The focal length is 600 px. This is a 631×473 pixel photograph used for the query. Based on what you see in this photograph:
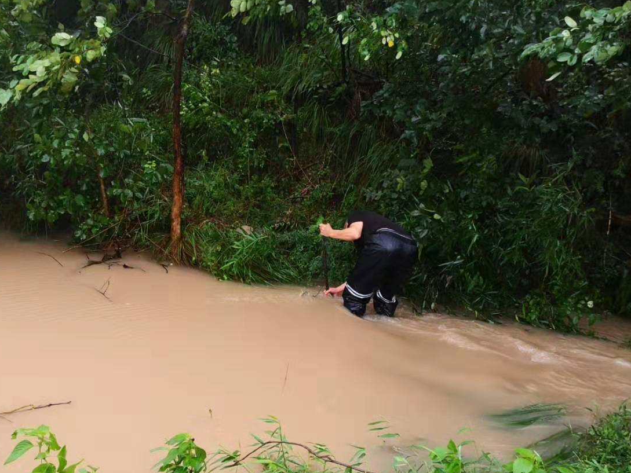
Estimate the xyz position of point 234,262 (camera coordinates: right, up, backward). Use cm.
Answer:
(-73, -24, -535)

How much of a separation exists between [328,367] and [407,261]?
4.50ft

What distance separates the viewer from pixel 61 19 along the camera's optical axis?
6.96m

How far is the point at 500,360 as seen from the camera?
4.34 metres

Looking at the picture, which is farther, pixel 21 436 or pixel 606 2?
pixel 606 2

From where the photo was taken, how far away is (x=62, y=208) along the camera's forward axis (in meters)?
5.53

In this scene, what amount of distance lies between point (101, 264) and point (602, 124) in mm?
4799

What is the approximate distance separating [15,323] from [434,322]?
3289 millimetres

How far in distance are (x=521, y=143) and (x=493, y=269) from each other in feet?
3.72

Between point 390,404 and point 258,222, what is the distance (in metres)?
2.99

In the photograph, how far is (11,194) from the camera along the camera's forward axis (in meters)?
5.90

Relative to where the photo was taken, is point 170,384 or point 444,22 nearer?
point 170,384

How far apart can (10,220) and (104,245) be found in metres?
1.14

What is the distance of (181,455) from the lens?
7.66 ft

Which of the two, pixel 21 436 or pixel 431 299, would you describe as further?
pixel 431 299

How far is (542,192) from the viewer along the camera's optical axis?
17.1ft

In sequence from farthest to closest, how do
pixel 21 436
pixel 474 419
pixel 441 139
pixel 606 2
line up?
1. pixel 441 139
2. pixel 606 2
3. pixel 474 419
4. pixel 21 436

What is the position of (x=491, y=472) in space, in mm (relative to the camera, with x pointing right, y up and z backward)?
(808, -1088, -2733)

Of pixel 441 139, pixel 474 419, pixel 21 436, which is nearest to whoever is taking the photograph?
pixel 21 436

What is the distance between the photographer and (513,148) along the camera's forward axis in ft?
18.4

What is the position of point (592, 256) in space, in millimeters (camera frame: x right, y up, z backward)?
(2538, -191, -5581)

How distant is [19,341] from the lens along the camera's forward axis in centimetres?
377

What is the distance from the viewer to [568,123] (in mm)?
5287
